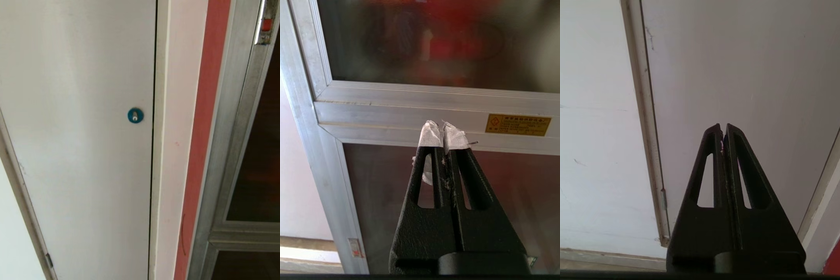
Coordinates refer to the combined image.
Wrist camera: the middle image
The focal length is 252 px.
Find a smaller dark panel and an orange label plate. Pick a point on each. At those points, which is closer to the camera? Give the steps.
Smaller dark panel: at (521, 194), depth ≈ 46.5 cm
Orange label plate: at (518, 125), depth ≈ 36.9 cm
Comparison: 36.9 < 46.5
Closer: orange label plate
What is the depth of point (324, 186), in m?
0.488
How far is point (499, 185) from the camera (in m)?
0.454
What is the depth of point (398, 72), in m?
0.346
